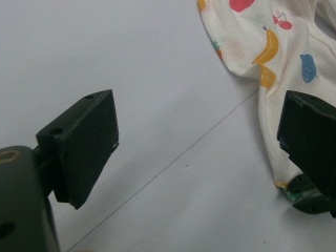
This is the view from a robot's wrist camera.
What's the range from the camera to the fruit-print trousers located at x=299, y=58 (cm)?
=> 20.2
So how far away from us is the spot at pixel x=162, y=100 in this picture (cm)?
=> 16.4
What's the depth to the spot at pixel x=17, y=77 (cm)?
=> 15.0
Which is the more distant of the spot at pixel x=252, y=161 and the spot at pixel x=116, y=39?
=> spot at pixel x=116, y=39
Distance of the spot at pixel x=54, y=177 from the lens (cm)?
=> 7.3
